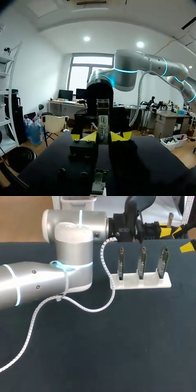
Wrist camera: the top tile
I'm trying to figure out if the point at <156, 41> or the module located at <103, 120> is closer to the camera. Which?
The module located at <103, 120>.
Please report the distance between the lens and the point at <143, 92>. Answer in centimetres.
273.4 centimetres.
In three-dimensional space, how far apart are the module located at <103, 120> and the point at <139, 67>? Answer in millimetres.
286 millimetres.
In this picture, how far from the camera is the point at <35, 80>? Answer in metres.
1.869 metres.
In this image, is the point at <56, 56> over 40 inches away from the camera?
Yes.
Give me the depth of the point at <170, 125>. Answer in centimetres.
131.4 centimetres.
